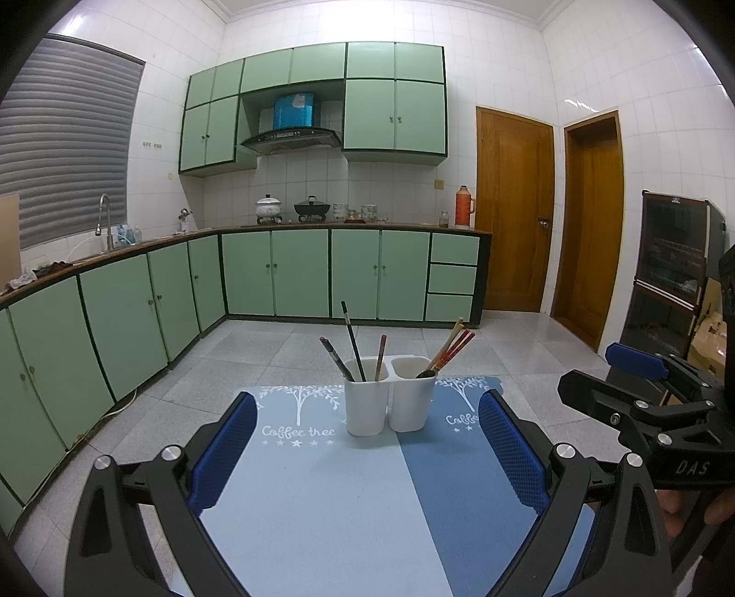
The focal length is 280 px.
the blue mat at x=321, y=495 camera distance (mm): 334
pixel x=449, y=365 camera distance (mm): 1662
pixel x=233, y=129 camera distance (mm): 1783
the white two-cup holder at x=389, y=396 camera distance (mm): 451
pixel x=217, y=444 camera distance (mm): 82
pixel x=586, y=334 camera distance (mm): 2016
